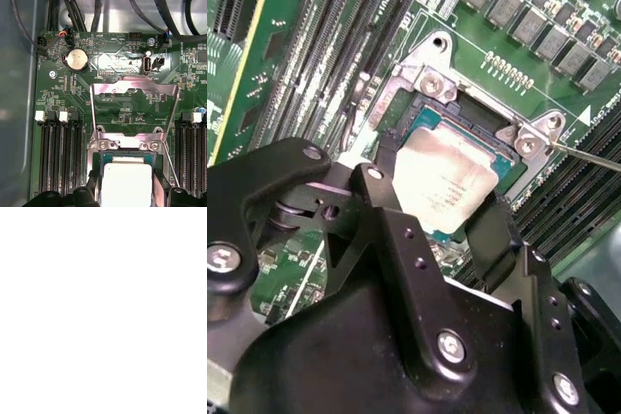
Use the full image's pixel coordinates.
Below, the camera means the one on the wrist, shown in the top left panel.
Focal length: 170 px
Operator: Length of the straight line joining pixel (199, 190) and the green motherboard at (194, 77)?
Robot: approximately 10.6 cm
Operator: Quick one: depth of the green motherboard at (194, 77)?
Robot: approximately 16.0 cm
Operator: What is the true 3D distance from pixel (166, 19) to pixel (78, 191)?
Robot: approximately 13.5 cm
